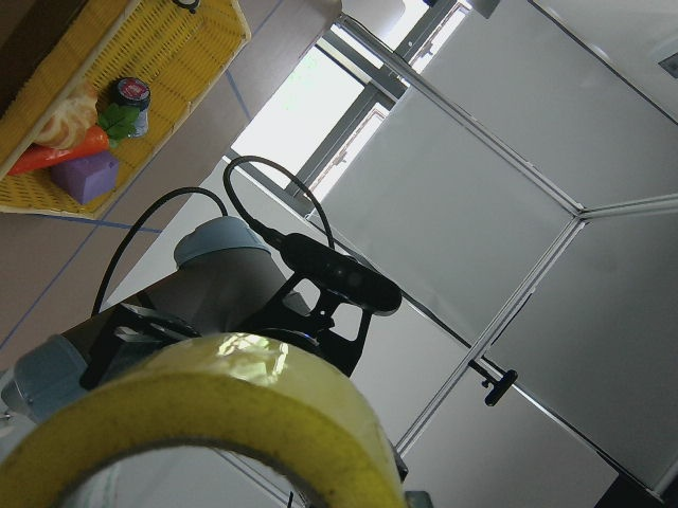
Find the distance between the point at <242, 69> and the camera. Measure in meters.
approximately 1.066 m
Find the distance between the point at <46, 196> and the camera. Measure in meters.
approximately 0.659 m
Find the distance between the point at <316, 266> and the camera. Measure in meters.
approximately 0.317 m
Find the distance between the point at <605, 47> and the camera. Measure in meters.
approximately 2.666 m
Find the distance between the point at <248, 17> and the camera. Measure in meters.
approximately 0.918 m
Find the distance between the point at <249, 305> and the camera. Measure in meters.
approximately 0.377 m
